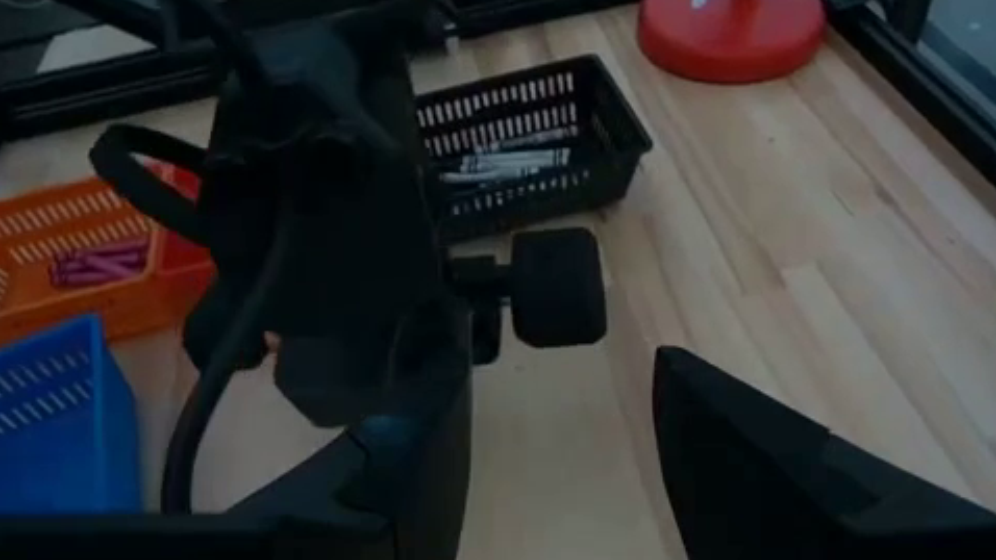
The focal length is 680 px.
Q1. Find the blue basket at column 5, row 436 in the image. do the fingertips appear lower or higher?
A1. higher

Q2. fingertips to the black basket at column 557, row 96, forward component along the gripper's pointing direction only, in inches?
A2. 15.9

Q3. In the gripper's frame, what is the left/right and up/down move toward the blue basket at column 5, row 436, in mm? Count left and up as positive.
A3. [+296, -176]

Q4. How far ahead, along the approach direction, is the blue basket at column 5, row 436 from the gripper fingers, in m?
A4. 0.228

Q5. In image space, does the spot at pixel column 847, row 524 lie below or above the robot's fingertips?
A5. below

